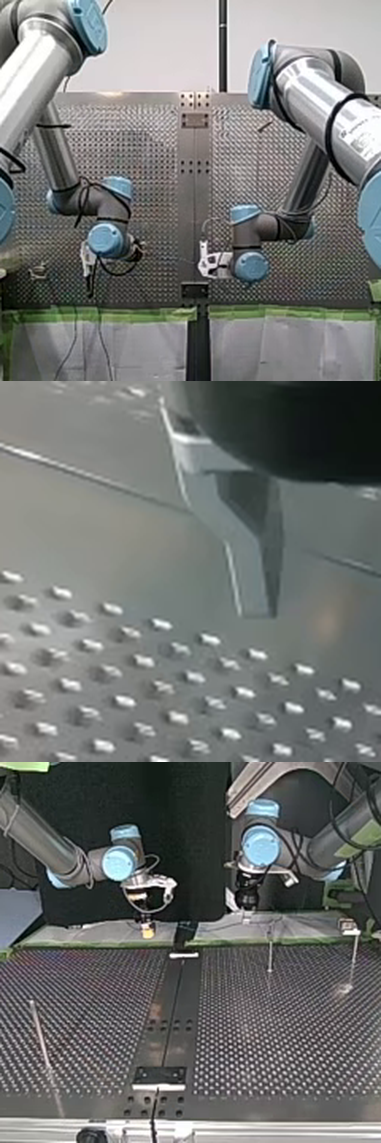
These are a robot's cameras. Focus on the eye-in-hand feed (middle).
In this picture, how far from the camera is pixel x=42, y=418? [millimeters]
442 millimeters from the camera.
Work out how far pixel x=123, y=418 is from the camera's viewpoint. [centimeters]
Estimated at 45.2 centimeters.
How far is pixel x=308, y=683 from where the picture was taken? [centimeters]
Roughly 35.8 centimeters from the viewpoint.
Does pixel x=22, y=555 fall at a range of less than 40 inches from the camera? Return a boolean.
true
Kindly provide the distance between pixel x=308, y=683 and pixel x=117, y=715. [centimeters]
roughly 7.5 centimeters
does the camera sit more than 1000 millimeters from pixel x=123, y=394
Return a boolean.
false
